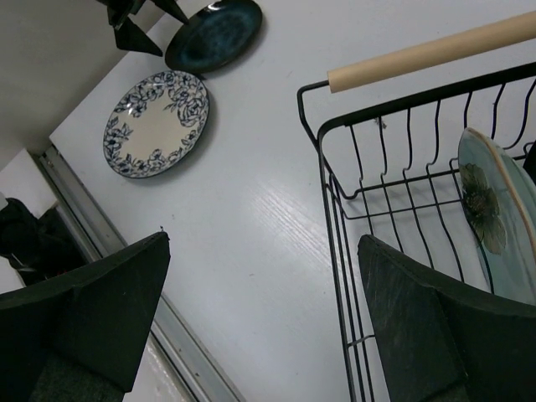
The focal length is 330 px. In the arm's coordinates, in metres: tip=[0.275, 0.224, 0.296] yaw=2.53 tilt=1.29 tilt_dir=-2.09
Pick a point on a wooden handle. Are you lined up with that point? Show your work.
Wooden handle: at (516, 29)
Spot straight below the gripper: (344, 302)
Gap right in the image ≈ 0.161 m
Gap up in the image ≈ 0.161 m
Image right, in the arm's axes = (cos(yaw), sin(yaw)) = (cos(2.53), sin(2.53)) = (-0.819, 0.574)
Image up, in the arm's axes = (-sin(yaw), cos(yaw)) = (-0.574, -0.819)
Move = gap right * image right + gap up * image up = 0.161 * (-0.819, 0.574) + 0.161 * (-0.574, -0.819) = (-0.224, -0.039) m
Goal = tip + move = (0.275, 0.224) + (-0.224, -0.039) = (0.051, 0.185) m
Length of the move = sqrt((-0.224)^2 + (-0.039)^2) = 0.227 m
Lined up (within 0.02 m)? 0.227 >= 0.02, so no
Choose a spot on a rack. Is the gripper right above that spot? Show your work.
Rack: at (388, 161)
Spot straight below the gripper: (344, 302)
Gap right in the image ≈ 0.071 m
Gap up in the image ≈ 0.177 m
Image right, in the arm's axes = (cos(yaw), sin(yaw)) = (cos(2.53), sin(2.53)) = (-0.819, 0.574)
Image up, in the arm's axes = (-sin(yaw), cos(yaw)) = (-0.574, -0.819)
Move = gap right * image right + gap up * image up = 0.071 * (-0.819, 0.574) + 0.177 * (-0.574, -0.819) = (-0.160, -0.104) m
Goal = tip + move = (0.275, 0.224) + (-0.160, -0.104) = (0.115, 0.120) m
Length of the move = sqrt((-0.160)^2 + (-0.104)^2) = 0.191 m
Lined up (within 0.02 m)? 0.191 >= 0.02, so no
